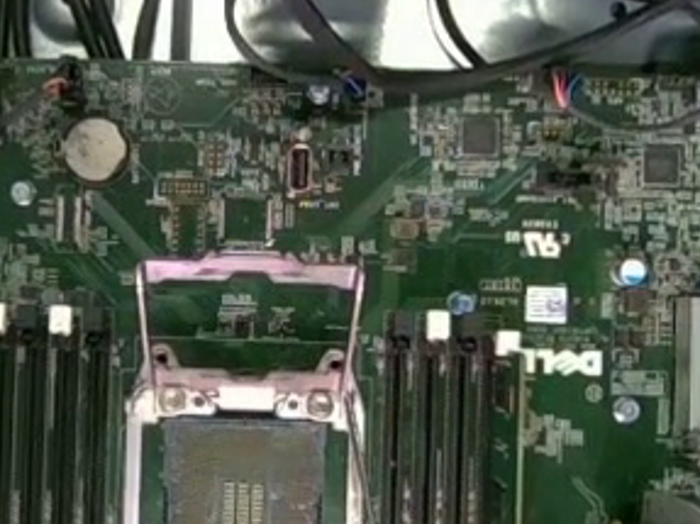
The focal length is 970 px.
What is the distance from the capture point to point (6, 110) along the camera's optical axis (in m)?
0.302

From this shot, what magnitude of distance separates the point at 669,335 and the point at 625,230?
0.118 feet

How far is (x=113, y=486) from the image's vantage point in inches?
11.81

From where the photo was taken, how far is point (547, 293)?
0.317 m

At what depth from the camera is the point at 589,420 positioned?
31.7 cm

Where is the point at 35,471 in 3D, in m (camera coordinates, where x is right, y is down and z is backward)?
(-0.100, 0.067, -0.297)

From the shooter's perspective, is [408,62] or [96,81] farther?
[408,62]

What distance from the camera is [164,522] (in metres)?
0.301

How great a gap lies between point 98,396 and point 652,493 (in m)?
0.168

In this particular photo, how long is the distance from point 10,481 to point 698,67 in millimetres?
261

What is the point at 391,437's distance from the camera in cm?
30.8

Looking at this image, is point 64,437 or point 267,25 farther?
point 267,25

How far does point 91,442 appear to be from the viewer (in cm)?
29.9

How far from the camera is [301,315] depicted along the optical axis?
0.309m

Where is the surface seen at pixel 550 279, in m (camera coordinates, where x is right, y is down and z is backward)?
(0.063, 0.005, -0.318)

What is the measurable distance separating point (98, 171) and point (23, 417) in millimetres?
82

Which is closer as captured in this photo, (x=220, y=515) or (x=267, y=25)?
(x=220, y=515)

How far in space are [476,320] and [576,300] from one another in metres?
0.033

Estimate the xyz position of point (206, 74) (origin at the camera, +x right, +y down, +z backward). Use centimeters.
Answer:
(-4.7, -6.1, -30.9)

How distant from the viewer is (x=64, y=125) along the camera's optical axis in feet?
0.996

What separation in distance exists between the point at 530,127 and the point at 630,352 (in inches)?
3.07
